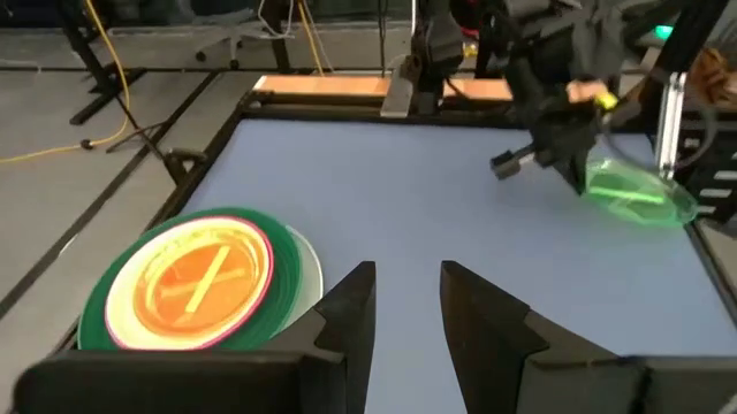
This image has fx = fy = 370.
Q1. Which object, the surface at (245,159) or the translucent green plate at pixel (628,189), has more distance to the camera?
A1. The surface at (245,159).

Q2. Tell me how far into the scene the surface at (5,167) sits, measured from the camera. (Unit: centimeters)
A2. 220.7 cm.

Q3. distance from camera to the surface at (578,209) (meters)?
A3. 0.526 m.

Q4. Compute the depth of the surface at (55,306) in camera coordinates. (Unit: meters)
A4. 1.524 m.

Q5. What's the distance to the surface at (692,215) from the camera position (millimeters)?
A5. 505 mm.

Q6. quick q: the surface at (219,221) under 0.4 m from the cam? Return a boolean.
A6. False

